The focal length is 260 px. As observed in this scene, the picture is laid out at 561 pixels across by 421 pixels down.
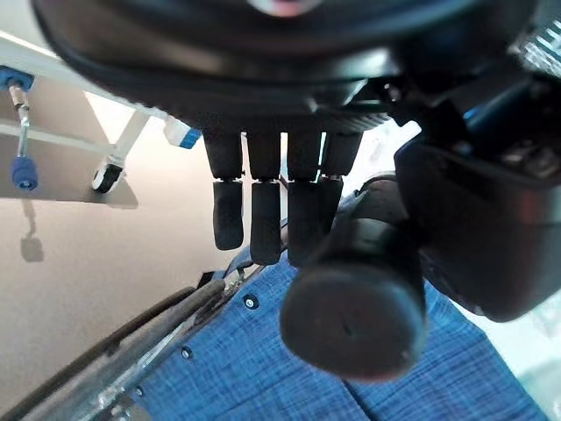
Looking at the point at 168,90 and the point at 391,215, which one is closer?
the point at 168,90

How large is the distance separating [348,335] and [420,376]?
18.2cm

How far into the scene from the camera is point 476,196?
0.188 ft

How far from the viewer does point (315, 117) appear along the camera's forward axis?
0.242ft

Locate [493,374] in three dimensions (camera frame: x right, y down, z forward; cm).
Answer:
(13.7, 10.5, 17.9)

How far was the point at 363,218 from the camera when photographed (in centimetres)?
8.6

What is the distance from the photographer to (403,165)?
0.232 ft

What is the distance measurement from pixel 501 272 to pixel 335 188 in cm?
7.7

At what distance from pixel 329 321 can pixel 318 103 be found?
0.052m

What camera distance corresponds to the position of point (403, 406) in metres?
0.212

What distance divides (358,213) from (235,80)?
0.190 feet

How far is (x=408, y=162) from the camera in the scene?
0.069 m

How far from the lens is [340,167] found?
127mm

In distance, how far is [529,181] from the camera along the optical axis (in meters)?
0.050

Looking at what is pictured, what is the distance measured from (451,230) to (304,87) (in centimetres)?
5.0

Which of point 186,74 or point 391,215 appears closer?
point 186,74

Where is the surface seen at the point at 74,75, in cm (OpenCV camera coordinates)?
(-39.1, -25.8, 46.6)

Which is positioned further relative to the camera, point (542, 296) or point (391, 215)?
point (391, 215)

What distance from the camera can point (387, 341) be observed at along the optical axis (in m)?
0.058

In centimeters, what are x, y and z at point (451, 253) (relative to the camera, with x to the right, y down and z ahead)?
(4.3, 0.9, 7.1)

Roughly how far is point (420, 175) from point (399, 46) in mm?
30
